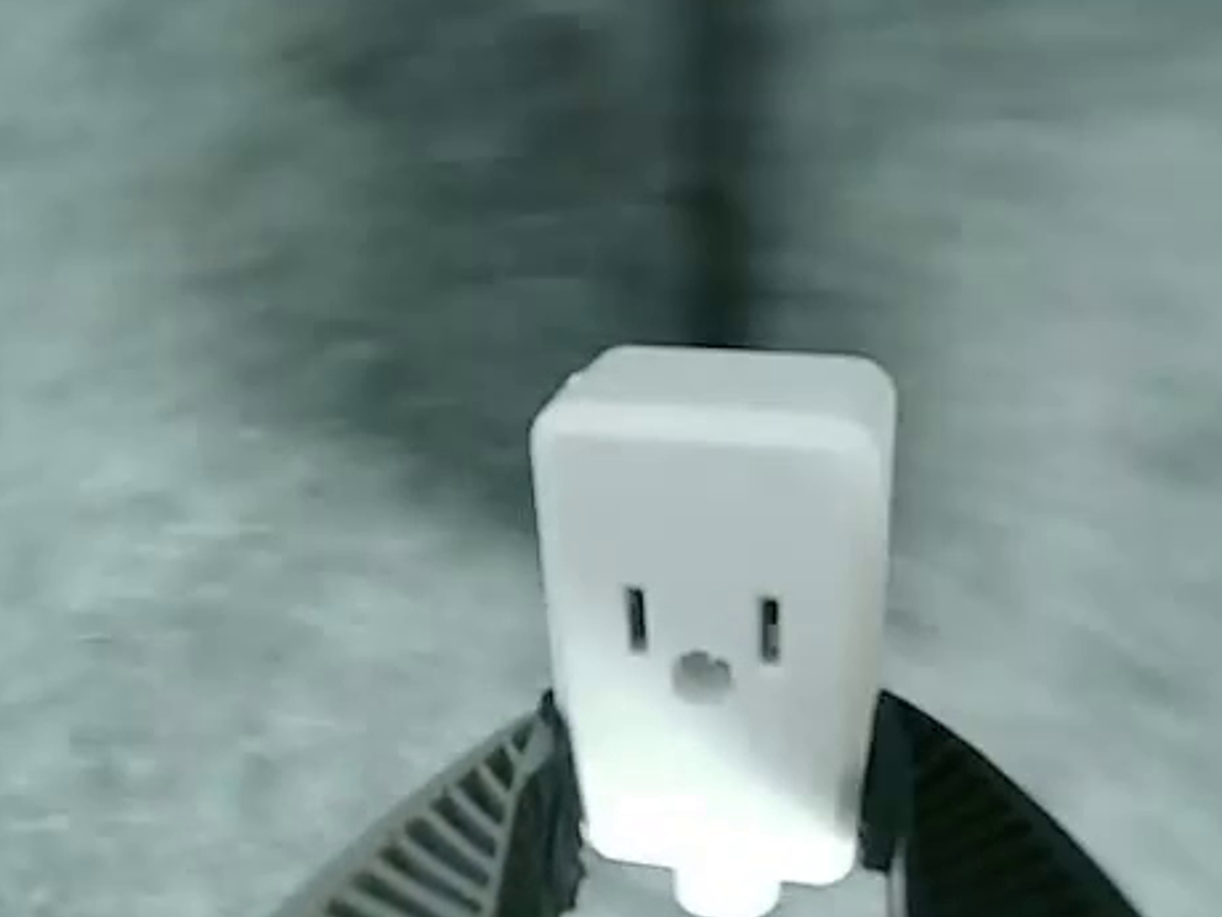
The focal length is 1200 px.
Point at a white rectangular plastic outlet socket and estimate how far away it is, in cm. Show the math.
Pixel: (710, 479)
Edges: (552, 626), (881, 642)
Apparent span = sqrt((881 - 552)^2 + (642 - 626)^2) = 329 px
Physical span ≈ 2.8 cm
Depth = focal length * physical span / apparent span = 1200 * 2.8 / 329 = 10.2 cm
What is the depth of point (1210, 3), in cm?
11.0
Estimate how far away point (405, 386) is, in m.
0.126
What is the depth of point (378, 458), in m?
0.129
